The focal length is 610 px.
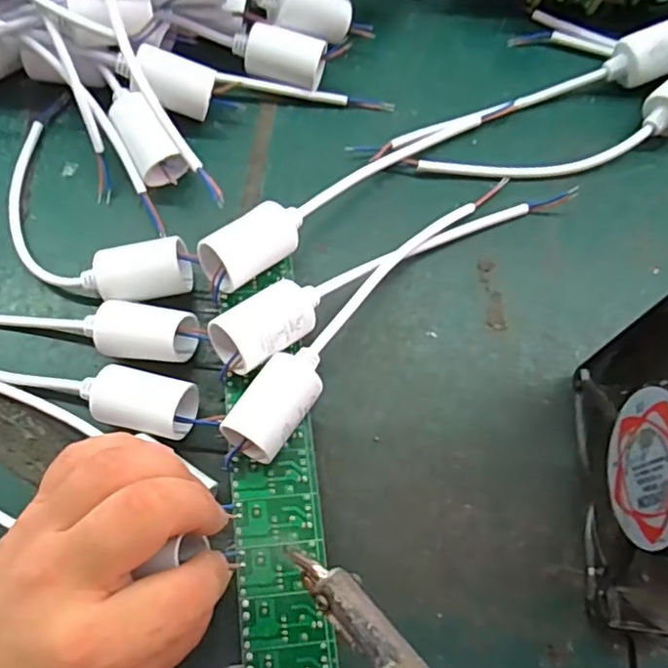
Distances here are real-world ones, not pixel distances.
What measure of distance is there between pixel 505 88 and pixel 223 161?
17.6cm

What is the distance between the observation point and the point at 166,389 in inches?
10.58

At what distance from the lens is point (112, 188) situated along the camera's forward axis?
33.8 centimetres

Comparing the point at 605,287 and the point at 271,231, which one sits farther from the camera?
the point at 605,287

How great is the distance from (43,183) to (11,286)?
0.066 metres

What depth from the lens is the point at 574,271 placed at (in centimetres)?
33.9

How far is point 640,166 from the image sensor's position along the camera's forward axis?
36.5cm

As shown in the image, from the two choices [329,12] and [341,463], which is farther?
[329,12]

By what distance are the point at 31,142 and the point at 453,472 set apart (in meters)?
0.298

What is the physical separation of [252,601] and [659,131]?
0.334 metres

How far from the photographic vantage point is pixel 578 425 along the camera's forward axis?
0.992 feet

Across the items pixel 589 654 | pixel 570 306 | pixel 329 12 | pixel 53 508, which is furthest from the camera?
pixel 329 12

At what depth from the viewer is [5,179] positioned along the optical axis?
1.112 ft

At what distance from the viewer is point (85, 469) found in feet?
0.703

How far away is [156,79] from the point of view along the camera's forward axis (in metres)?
0.329

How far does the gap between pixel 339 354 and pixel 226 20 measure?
0.213m

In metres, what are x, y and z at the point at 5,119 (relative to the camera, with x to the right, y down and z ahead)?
(-0.196, -0.127, 0.359)

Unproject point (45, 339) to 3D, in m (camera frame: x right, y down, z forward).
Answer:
(-0.149, 0.003, 0.304)

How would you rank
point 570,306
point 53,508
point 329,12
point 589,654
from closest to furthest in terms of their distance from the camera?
1. point 53,508
2. point 589,654
3. point 570,306
4. point 329,12

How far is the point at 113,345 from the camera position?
28.1cm

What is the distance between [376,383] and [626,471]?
0.116 metres

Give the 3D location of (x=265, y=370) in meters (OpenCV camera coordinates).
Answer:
(-0.031, 0.017, 0.266)
